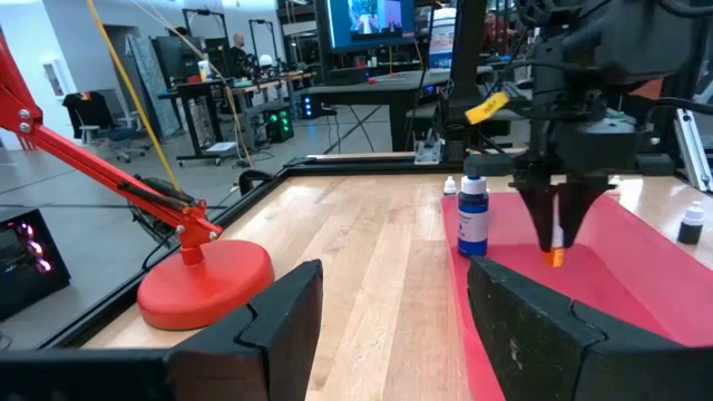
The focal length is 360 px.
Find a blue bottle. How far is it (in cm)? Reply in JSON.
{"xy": [474, 215], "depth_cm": 41.4}
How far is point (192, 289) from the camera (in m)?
0.379
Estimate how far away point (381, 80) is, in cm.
138.9
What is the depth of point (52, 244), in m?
1.821
